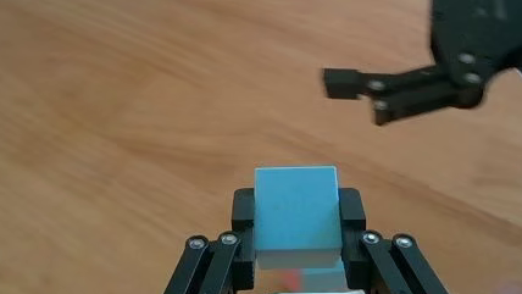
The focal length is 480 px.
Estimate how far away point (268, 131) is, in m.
0.36
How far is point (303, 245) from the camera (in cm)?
15.2
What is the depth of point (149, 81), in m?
0.39
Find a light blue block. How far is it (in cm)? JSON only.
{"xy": [295, 198], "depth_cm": 16.1}
